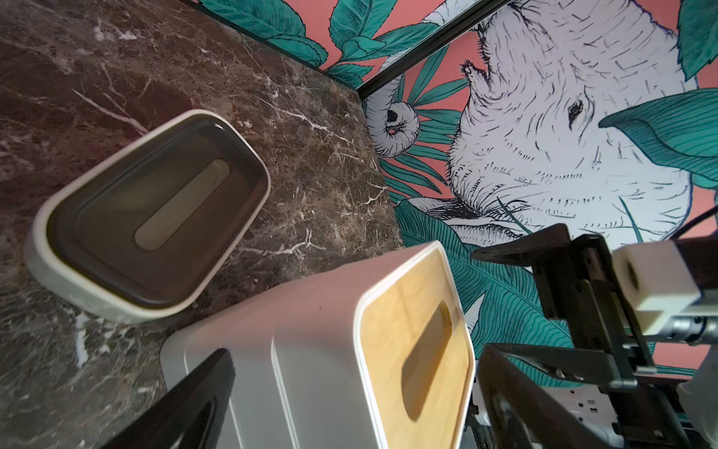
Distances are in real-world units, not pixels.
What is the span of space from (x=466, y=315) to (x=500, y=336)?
0.326 feet

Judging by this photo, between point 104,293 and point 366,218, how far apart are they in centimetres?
49.2

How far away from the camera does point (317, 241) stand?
18.18 inches

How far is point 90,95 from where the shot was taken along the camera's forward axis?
25.4 centimetres

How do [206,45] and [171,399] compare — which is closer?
[171,399]

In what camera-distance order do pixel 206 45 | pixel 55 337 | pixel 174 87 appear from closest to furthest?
pixel 55 337 → pixel 174 87 → pixel 206 45

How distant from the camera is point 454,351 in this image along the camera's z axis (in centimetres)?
20.5

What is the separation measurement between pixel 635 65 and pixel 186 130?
82.8 cm

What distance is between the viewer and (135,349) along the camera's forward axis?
233 mm

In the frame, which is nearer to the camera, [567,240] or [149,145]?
[567,240]

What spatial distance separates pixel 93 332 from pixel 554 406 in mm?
316

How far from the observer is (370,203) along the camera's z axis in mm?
656

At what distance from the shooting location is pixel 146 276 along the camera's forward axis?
0.202 m

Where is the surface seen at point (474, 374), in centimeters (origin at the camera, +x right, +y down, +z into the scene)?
(10.4, 12.6, 21.6)

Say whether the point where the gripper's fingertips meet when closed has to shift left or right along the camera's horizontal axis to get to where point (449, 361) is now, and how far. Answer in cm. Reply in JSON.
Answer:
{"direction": "right", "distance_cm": 7.4}

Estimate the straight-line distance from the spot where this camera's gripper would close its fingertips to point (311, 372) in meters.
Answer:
0.048

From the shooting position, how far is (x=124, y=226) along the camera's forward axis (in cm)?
20.3

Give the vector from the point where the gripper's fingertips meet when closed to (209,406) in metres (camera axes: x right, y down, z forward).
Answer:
(-0.047, 0.007, -0.013)

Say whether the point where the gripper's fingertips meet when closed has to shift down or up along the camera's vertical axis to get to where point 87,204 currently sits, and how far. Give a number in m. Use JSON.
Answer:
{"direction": "up", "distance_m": 0.060}

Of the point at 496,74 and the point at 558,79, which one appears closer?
the point at 558,79

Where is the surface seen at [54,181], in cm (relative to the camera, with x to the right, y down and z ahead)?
(-26.6, -3.0, 22.4)

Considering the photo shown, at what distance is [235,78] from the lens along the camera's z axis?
0.408m

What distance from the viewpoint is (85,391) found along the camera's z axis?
202mm

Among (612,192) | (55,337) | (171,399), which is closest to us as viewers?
(171,399)

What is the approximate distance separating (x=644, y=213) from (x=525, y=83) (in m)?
0.373

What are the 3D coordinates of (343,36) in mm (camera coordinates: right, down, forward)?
(-23, -402, 596)

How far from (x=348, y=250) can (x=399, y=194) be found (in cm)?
38.6
